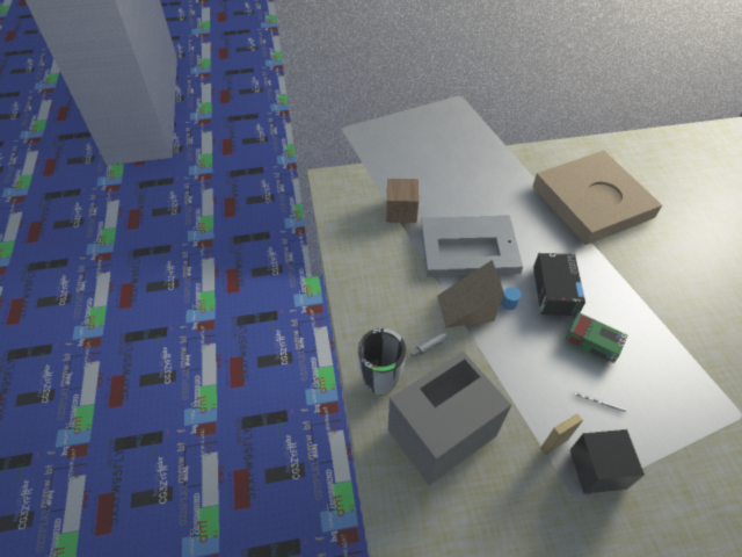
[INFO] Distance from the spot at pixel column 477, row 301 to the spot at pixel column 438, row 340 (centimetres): 6 cm
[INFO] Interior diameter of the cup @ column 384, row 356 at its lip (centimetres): 4 cm
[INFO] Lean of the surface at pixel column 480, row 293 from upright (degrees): 45°
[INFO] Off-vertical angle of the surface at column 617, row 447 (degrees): 90°
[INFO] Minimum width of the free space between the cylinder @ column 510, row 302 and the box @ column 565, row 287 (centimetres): 3 cm
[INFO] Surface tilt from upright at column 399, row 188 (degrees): 90°
